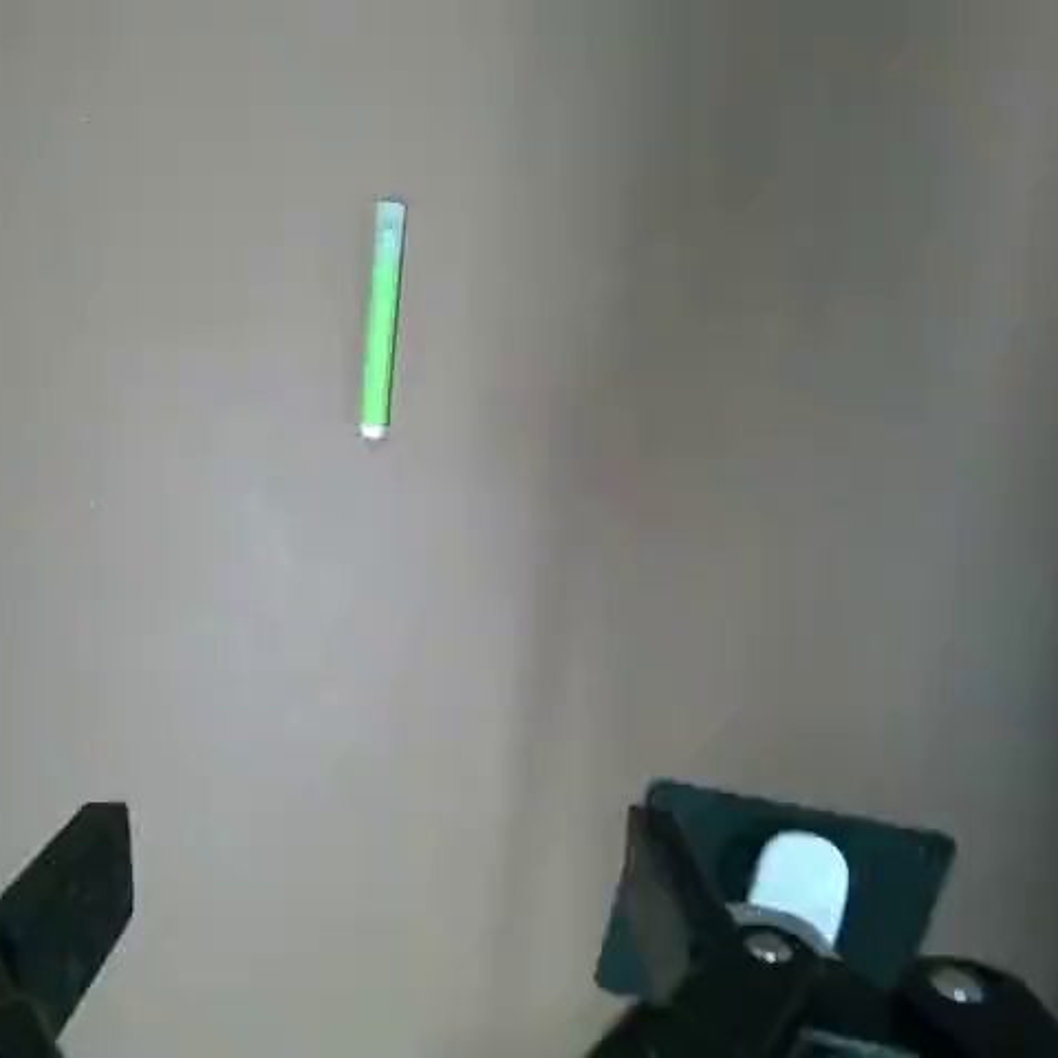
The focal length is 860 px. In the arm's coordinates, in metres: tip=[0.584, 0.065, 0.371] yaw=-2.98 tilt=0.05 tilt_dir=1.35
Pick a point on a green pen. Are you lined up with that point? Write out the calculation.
Green pen: at (378, 358)
Going straight down, the gripper lands at: (437, 517)
Error right in the picture ≈ -0.035 m
Error up in the picture ≈ 0.096 m
Picture right, in the arm's axes = (cos(yaw), sin(yaw)) = (cos(-2.98), sin(-2.98)) = (-0.987, -0.161)
Picture up, in the arm's axes = (-sin(yaw), cos(yaw)) = (0.161, -0.987)
Move = error right × picture right + error up × picture up = -0.035 × (-0.987, -0.161) + 0.096 × (0.161, -0.987) = (0.050, -0.089) m
New position = tip + move = (0.584, 0.065) + (0.050, -0.089) = (0.634, -0.024) m
Length of the move = √(0.050² + (-0.089)²) = 0.102 m
Lined up (within 0.02 m)? 0.102 ≥ 0.02, so no
